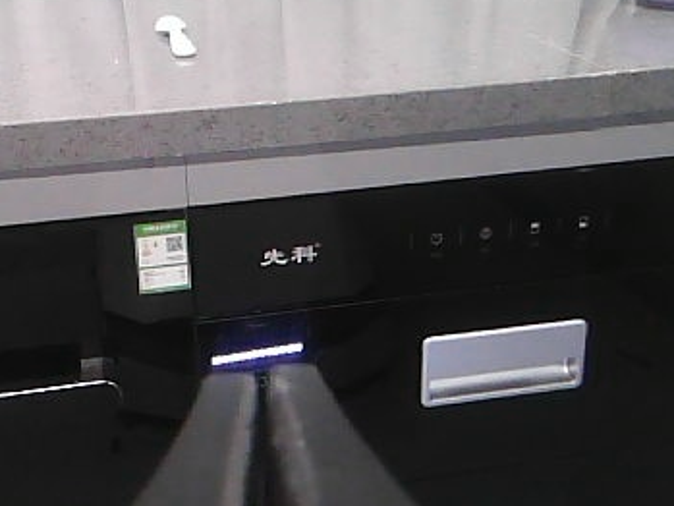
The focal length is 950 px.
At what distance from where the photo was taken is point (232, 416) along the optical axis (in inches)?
4.13

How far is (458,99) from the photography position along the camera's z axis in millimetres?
809

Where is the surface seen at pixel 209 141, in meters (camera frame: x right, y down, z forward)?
(-0.103, -0.090, 0.771)

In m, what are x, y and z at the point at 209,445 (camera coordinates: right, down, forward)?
(-0.013, 0.019, 0.098)

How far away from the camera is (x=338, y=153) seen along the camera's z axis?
0.814m

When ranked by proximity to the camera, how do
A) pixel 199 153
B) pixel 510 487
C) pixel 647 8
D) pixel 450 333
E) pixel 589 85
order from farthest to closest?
1. pixel 647 8
2. pixel 510 487
3. pixel 450 333
4. pixel 589 85
5. pixel 199 153

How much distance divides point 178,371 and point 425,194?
0.888 ft

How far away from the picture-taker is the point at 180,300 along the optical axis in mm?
836

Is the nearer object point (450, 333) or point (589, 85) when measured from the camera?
point (589, 85)

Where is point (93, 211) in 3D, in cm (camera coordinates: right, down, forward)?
(-20.0, -3.4, 78.1)

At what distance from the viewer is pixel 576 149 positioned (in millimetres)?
873

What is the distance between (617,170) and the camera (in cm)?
89.6

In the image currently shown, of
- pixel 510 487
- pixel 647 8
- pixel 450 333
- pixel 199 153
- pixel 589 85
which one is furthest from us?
pixel 647 8

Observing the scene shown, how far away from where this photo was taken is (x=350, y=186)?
83.2 cm

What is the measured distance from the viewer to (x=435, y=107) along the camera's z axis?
2.651ft

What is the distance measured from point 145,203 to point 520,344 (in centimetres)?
38.9

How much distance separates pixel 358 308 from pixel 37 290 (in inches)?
11.21

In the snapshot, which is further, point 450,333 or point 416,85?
point 450,333

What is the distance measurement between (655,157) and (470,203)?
17.5 cm

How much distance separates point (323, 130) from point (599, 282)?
324 mm

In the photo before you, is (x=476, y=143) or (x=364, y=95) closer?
(x=364, y=95)

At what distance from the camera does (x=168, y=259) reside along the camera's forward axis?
0.817m

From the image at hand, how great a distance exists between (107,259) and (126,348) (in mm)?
87
